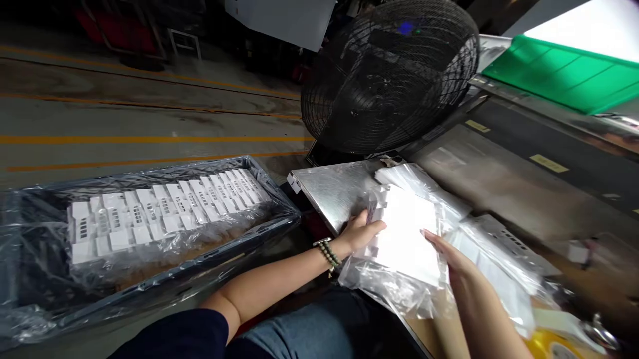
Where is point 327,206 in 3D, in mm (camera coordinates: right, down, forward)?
(27, 89, 417)

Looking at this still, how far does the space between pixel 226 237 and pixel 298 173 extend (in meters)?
0.432

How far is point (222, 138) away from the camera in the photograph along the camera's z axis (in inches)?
54.56

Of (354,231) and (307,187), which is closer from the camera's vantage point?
(354,231)

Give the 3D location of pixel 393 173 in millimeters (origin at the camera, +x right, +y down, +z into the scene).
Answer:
(266, -33, 542)

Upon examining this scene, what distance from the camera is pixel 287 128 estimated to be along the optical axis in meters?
1.943

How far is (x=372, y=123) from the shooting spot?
588mm

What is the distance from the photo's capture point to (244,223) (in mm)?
574

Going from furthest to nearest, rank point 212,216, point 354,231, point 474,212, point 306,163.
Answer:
point 306,163, point 474,212, point 212,216, point 354,231

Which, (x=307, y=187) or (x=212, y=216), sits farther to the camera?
(x=212, y=216)

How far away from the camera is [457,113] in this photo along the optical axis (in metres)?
0.526

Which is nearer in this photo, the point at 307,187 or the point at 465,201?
the point at 307,187

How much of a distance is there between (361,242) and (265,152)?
1.603 metres

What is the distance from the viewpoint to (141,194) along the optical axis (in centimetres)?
49.2

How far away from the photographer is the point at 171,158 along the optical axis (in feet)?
3.749

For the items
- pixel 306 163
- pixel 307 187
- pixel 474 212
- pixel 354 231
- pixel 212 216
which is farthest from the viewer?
pixel 306 163

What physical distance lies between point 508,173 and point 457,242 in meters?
0.789

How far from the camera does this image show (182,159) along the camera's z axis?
1175 mm

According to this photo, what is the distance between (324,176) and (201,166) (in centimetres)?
43.9

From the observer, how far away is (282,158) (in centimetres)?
173.4

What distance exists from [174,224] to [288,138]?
4.905 ft

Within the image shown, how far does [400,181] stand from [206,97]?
7.853 feet

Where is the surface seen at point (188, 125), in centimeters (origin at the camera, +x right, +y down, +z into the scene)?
(-124.9, -71.2, 150.8)
